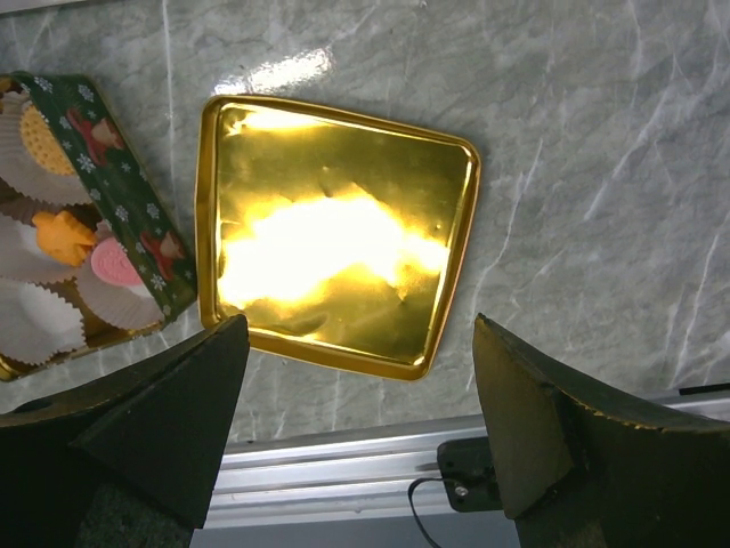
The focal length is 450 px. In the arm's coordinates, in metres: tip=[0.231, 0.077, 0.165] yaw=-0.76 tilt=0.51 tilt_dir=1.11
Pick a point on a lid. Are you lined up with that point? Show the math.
Lid: pixel (333, 214)
Going straight down, the gripper lands at: (407, 210)
Error right in the image: about -0.050 m
Error up in the image: about -0.004 m
Image right, in the arm's axes = (cos(yaw), sin(yaw)) = (cos(-0.76), sin(-0.76)) = (0.725, -0.689)
Image up, in the arm's axes = (-sin(yaw), cos(yaw)) = (0.689, 0.725)
Move = error right * image right + error up * image up = -0.050 * (0.725, -0.689) + (-0.004) * (0.689, 0.725) = (-0.039, 0.032) m
New position = tip + move = (0.231, 0.077) + (-0.039, 0.032) = (0.192, 0.109) m
Length of the move = sqrt((-0.039)^2 + 0.032^2) = 0.050 m
Lined up (within 0.02 m)? 0.050 >= 0.02, so no
